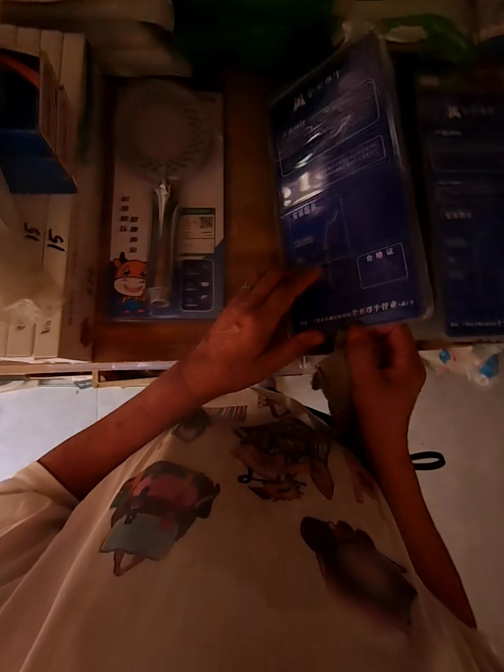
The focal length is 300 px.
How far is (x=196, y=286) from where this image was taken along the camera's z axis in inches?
13.65

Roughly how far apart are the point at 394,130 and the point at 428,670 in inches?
14.91

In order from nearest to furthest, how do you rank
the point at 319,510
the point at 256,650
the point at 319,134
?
the point at 256,650
the point at 319,510
the point at 319,134

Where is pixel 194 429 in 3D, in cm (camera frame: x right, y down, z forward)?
(-5.1, 8.2, 26.9)

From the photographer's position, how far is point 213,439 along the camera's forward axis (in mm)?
260

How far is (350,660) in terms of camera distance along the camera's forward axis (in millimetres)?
138

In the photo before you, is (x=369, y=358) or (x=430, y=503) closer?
(x=369, y=358)

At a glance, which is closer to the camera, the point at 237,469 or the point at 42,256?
the point at 237,469

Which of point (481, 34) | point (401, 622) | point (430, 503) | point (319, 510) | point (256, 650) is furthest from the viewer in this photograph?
point (430, 503)

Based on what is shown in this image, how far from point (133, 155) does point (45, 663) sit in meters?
0.406

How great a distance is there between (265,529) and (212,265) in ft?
0.876

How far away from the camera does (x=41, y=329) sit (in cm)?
26.4

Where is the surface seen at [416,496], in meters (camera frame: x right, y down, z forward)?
(0.161, 0.157, 0.298)

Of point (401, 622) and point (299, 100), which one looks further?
point (299, 100)

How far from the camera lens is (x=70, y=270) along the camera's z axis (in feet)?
0.919

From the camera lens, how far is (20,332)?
262 millimetres

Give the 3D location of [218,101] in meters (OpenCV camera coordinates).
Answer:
(-0.042, -0.293, 0.381)

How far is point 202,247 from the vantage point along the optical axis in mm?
355

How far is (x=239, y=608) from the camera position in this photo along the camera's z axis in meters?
0.146

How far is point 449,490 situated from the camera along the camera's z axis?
1510 mm

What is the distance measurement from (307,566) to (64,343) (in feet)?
0.840

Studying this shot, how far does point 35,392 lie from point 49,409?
11.1cm

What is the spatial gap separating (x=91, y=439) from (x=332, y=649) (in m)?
0.243
